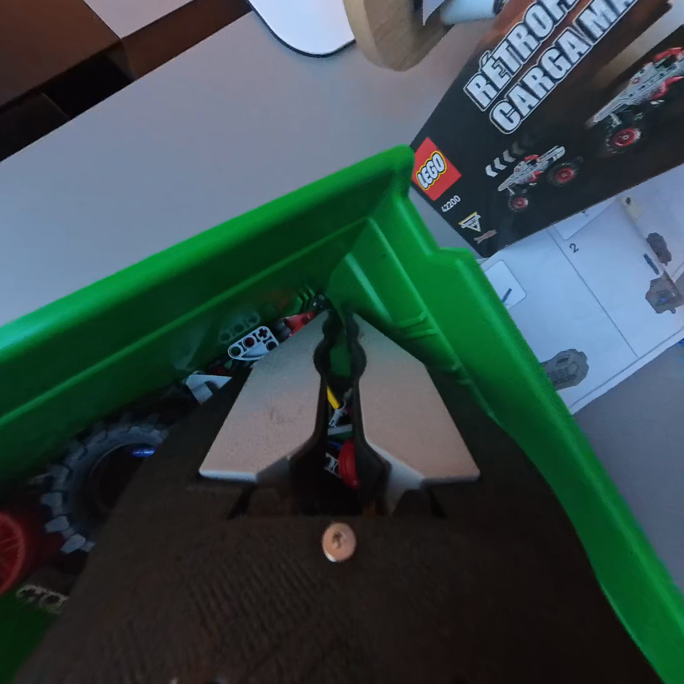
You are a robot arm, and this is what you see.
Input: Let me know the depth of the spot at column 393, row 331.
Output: Roughly 12.7 centimeters.
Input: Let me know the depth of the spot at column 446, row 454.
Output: Roughly 6.9 centimeters.
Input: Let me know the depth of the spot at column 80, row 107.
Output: Roughly 15.0 centimeters.
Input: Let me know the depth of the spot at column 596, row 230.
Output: Roughly 19.7 centimeters.
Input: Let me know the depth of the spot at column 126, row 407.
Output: Roughly 12.8 centimeters.
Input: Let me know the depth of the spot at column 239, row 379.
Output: Roughly 9.0 centimeters.
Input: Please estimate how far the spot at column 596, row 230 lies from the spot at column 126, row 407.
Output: Roughly 29.9 centimeters.
